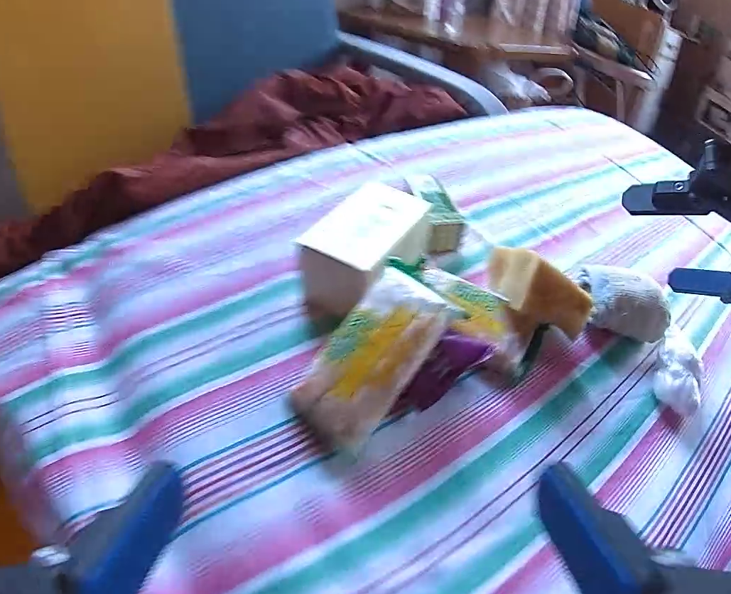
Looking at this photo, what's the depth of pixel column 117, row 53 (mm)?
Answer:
roughly 648 millimeters
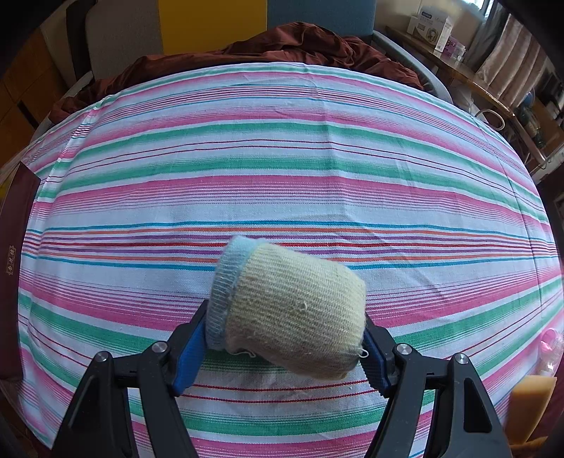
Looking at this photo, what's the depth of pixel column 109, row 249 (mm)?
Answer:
roughly 125 millimeters
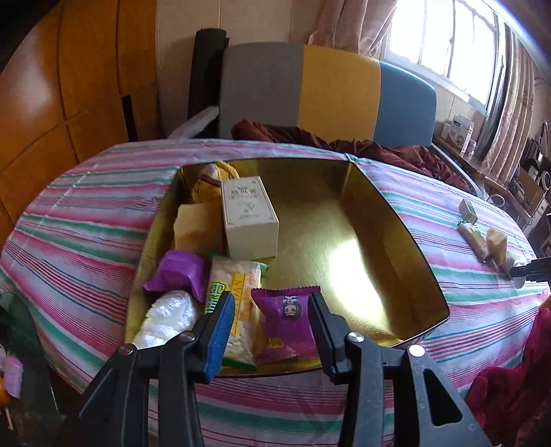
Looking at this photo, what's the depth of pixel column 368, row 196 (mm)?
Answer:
roughly 276 millimeters
